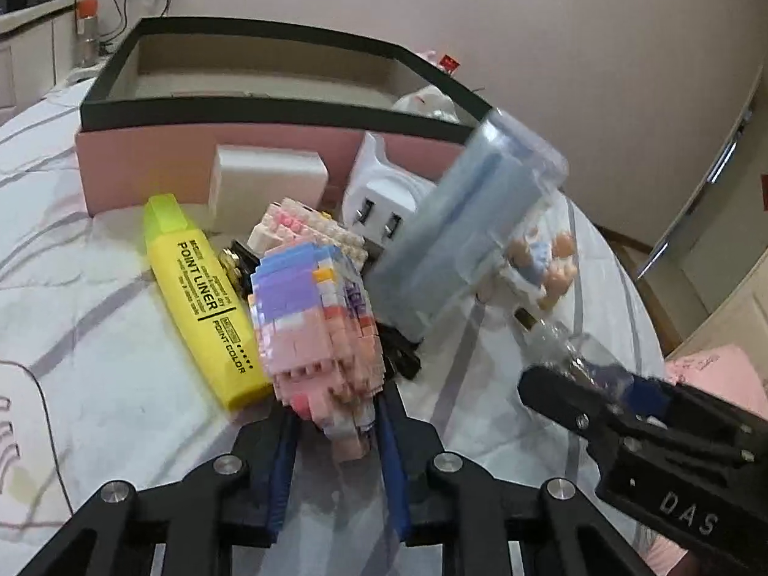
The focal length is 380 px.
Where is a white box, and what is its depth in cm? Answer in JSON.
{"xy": [268, 180], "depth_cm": 15.7}
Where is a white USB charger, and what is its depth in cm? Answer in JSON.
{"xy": [379, 198], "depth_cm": 14.8}
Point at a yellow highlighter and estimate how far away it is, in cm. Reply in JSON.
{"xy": [201, 296], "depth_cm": 12.5}
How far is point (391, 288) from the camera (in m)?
0.137
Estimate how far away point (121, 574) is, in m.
0.046
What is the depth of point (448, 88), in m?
0.298
